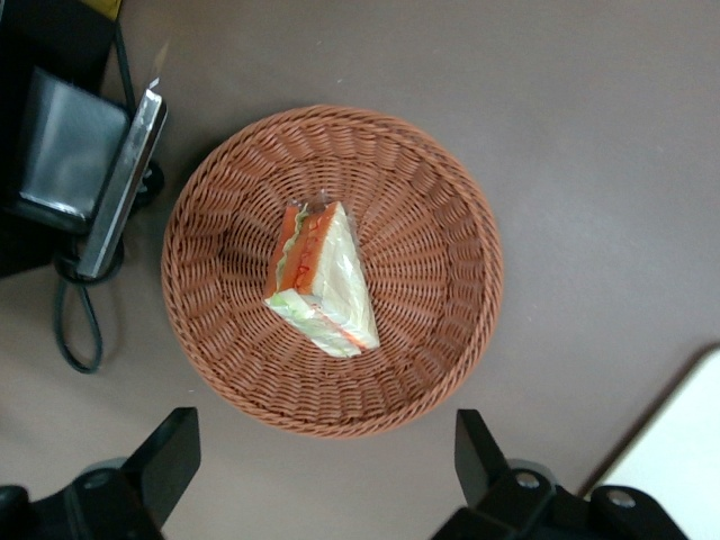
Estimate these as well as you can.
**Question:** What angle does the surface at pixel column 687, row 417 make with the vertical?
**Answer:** 87°

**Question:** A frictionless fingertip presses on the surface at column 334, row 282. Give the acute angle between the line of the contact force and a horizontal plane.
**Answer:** 16°

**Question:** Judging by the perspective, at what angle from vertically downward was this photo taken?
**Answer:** 13°

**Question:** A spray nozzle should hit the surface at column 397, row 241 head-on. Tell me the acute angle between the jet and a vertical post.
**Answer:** 8°

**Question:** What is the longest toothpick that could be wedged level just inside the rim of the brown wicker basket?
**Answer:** 27 cm

